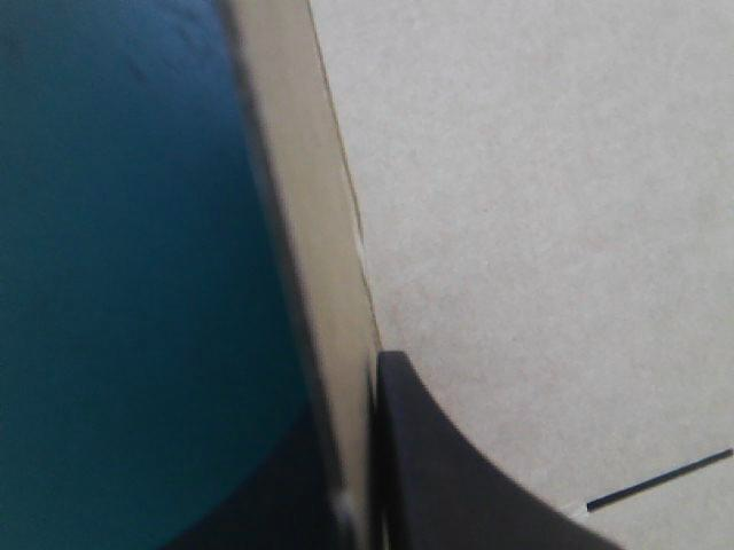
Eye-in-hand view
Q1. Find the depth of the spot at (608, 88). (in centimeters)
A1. 18.4 cm.

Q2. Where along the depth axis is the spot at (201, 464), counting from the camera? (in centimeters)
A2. 20.2 cm.

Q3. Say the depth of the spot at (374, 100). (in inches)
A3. 7.0 in.

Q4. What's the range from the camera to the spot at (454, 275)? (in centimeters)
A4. 19.2 cm.

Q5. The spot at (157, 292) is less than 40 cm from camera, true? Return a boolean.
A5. True

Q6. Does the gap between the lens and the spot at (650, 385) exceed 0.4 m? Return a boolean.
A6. False

